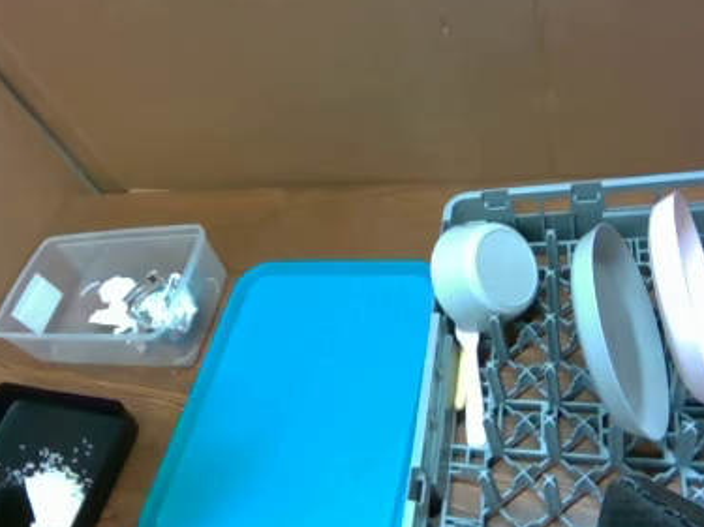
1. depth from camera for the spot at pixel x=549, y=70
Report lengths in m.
0.697 m
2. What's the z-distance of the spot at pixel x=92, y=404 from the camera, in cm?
80.1 cm
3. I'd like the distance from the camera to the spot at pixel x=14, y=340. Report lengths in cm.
83.6 cm
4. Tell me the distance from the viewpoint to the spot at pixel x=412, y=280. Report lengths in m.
0.782 m
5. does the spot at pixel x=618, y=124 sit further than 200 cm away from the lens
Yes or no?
no
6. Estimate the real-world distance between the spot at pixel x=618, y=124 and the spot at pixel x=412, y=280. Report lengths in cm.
30.0 cm
